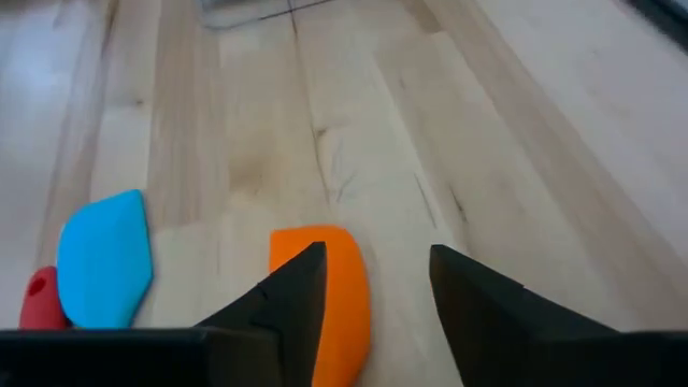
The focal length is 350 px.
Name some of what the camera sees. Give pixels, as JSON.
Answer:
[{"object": "blue spatula", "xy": [104, 258]}, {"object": "orange spatula", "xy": [331, 285]}]

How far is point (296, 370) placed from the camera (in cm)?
7.0

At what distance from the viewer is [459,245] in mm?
174

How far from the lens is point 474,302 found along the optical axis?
0.08 metres

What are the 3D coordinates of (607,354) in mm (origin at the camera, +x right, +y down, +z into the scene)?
(33, 20, 43)

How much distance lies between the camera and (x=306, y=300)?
7.7 cm

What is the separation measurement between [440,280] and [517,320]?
1.37 inches

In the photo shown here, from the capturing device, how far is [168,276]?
0.18m

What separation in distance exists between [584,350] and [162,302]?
17.9cm

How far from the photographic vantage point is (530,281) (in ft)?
0.53

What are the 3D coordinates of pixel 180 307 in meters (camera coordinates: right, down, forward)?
(-0.082, 0.055, 0.170)

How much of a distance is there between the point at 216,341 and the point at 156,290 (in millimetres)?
165

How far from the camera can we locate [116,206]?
199 mm

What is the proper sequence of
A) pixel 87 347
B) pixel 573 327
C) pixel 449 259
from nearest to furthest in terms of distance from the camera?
1. pixel 87 347
2. pixel 573 327
3. pixel 449 259

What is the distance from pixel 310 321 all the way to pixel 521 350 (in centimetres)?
4.4

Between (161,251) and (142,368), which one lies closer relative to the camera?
(142,368)

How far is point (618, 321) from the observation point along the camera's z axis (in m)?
0.15

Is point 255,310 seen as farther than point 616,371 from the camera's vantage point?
Yes
